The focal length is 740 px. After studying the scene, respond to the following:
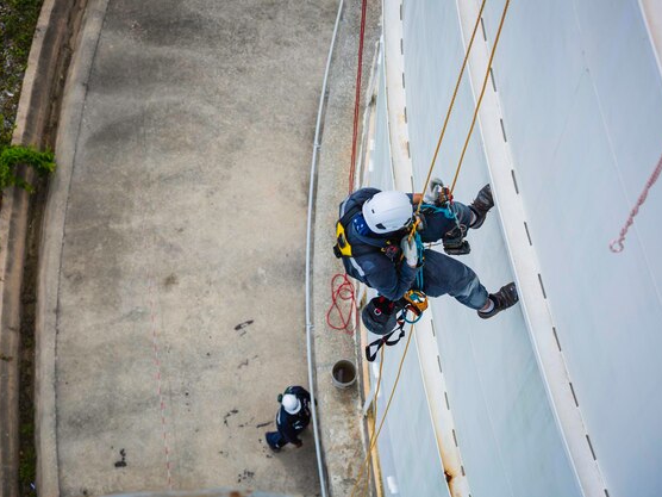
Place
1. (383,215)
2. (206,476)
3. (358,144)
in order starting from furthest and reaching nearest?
1. (358,144)
2. (206,476)
3. (383,215)

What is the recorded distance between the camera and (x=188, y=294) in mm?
10103

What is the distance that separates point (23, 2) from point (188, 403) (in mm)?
6797

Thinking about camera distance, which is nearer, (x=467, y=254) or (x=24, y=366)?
(x=467, y=254)

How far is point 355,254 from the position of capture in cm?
513

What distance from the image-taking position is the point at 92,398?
31.4 feet

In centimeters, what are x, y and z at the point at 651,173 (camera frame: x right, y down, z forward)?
(131, -31, 298)

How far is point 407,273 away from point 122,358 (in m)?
5.86

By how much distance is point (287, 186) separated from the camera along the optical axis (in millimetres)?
10910

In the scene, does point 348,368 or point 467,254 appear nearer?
point 467,254

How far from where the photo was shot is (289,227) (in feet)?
34.9

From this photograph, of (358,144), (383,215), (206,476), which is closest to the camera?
(383,215)

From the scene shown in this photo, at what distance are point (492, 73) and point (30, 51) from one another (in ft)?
29.1

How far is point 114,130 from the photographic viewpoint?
11140 millimetres

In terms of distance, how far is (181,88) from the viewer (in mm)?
11469

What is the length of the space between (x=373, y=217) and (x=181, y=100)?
7.36 metres

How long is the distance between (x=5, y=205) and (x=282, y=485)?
17.5 feet

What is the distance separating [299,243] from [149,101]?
10.8 ft

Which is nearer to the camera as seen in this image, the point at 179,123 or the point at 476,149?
the point at 476,149

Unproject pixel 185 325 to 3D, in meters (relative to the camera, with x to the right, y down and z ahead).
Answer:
(-1.96, 1.04, 9.94)

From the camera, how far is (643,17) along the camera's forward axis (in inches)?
114

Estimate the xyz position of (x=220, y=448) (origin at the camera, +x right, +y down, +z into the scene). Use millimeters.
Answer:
(-1397, 2539, 9360)

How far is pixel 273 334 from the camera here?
9967 mm
